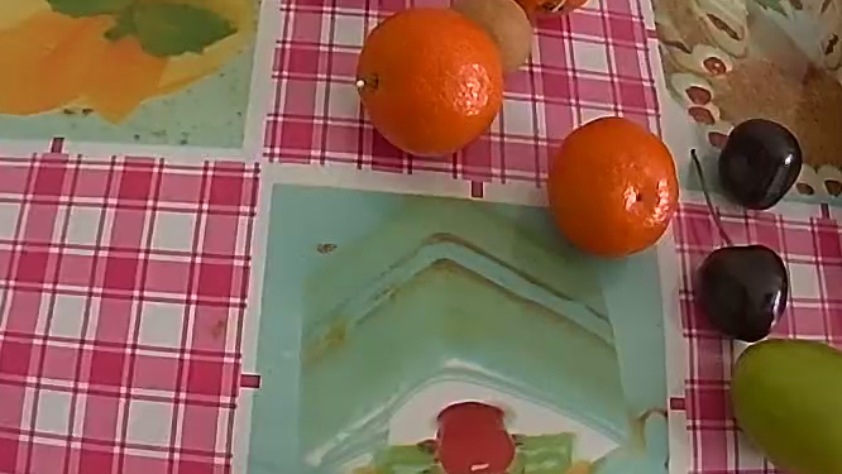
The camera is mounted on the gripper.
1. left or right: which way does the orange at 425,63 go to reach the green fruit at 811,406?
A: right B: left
A
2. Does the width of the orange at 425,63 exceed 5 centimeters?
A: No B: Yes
A
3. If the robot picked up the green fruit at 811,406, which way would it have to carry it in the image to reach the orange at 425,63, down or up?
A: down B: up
B
